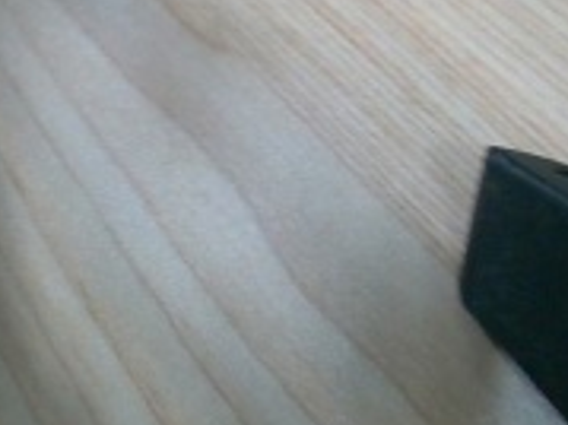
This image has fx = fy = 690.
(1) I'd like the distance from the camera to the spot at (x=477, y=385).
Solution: 10.5 cm
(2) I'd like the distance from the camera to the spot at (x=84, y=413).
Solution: 9.3 cm
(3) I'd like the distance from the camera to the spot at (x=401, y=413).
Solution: 10.2 cm
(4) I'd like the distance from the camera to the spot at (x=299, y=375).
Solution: 10.1 cm
